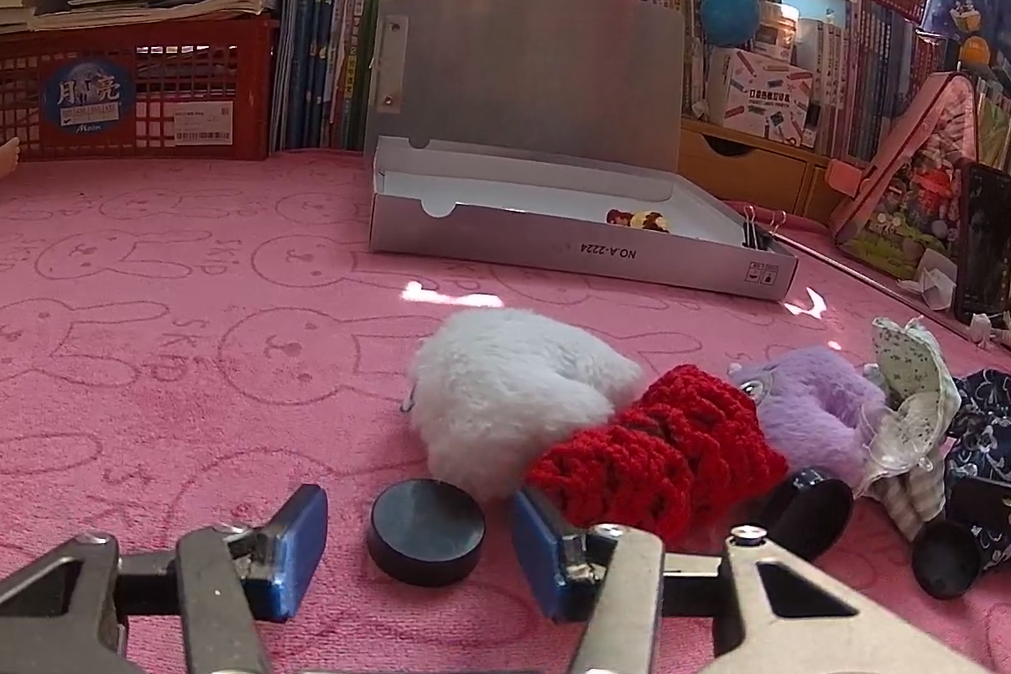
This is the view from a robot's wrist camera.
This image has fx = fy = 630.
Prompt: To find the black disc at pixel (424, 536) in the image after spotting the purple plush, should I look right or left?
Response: Left

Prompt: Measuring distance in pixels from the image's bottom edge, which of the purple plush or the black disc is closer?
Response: The black disc

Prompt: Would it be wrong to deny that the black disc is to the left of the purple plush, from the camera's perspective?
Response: Yes

